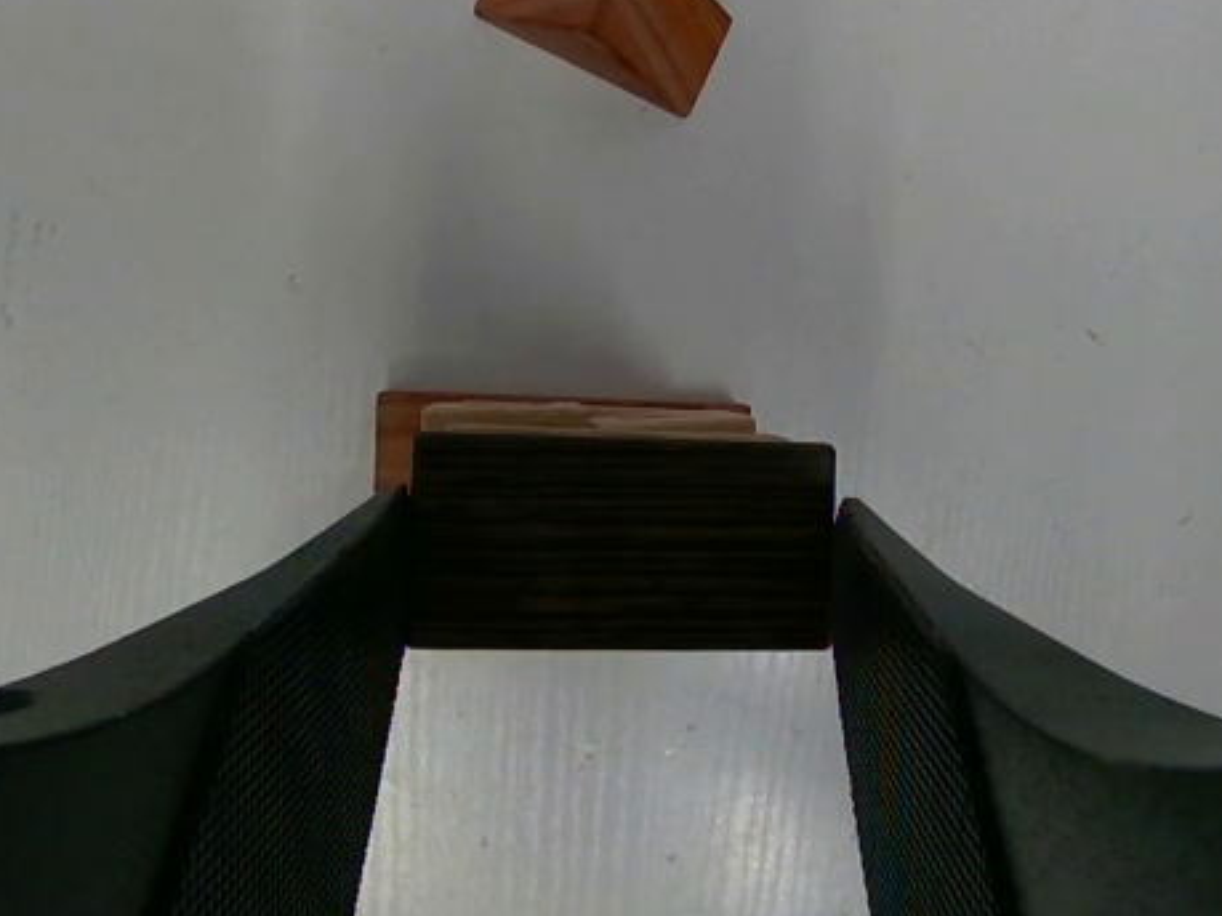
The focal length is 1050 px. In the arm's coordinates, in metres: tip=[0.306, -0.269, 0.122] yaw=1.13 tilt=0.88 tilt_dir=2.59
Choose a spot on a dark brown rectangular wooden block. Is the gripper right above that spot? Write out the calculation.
Dark brown rectangular wooden block: pixel (621, 539)
Spot straight below the gripper: (620, 518)
Gap right in the image ≈ 0.000 m
Gap up in the image ≈ -0.002 m
Image right, in the arm's axes = (cos(yaw), sin(yaw)) = (cos(1.13), sin(1.13)) = (0.427, 0.904)
Image up, in the arm's axes = (-sin(yaw), cos(yaw)) = (-0.904, 0.427)
Move = gap right × image right + gap up × image up = 0.000 × (0.427, 0.904) + (-0.002) × (-0.904, 0.427) = (0.002, -0.001) m
Goal = tip + move = (0.306, -0.269) + (0.002, -0.001) = (0.308, -0.270) m
Distance to move = √(0.002² + (-0.001)²) = 0.002 m
Lined up (within 0.02 m)? 0.002 < 0.02, so yes
